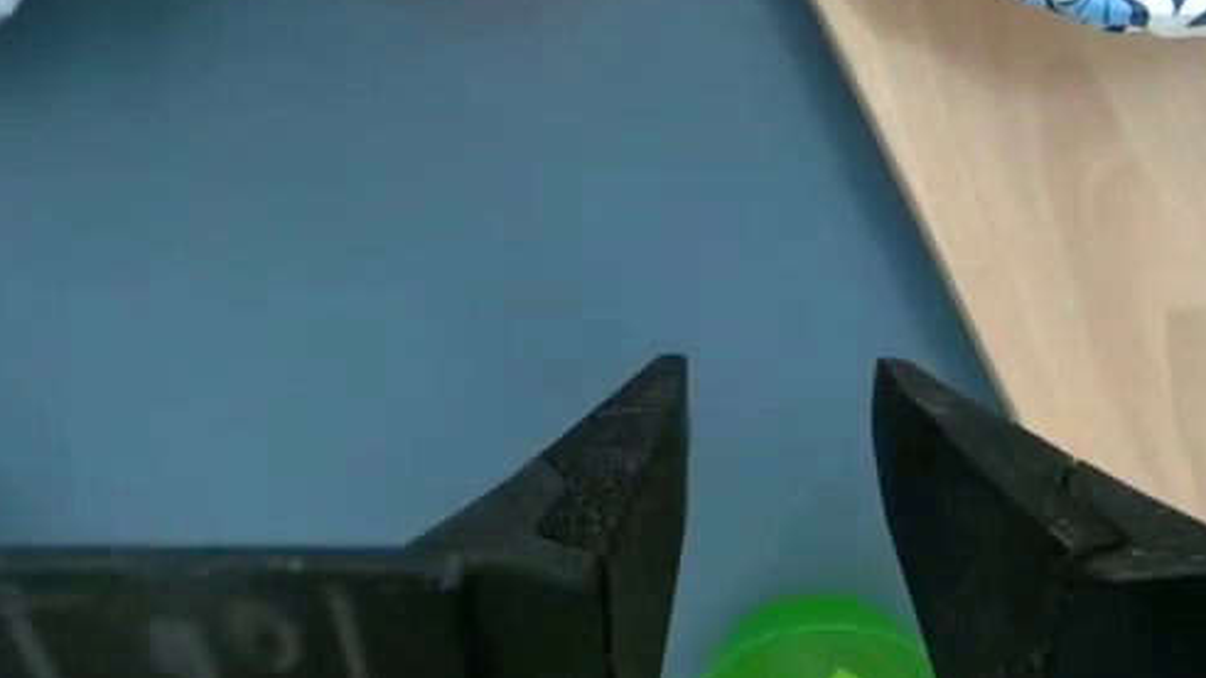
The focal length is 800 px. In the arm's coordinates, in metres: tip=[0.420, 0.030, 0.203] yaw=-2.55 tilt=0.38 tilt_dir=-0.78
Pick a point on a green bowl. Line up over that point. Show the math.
Green bowl: at (816, 644)
Spot straight below the gripper: (773, 306)
Gap right in the picture ≈ 0.017 m
Gap up in the picture ≈ -0.129 m
Picture right, in the arm's axes = (cos(yaw), sin(yaw)) = (cos(-2.55), sin(-2.55)) = (-0.830, -0.558)
Picture up, in the arm's axes = (-sin(yaw), cos(yaw)) = (0.558, -0.830)
Move = gap right × picture right + gap up × picture up = 0.017 × (-0.830, -0.558) + (-0.129) × (0.558, -0.830) = (-0.086, 0.098) m
Target = tip + move = (0.420, 0.030) + (-0.086, 0.098) = (0.334, 0.128) m
Distance to move = √((-0.086)² + 0.098²) = 0.130 m
Already lined up (within 0.02 m)? 0.130 ≥ 0.02, so no
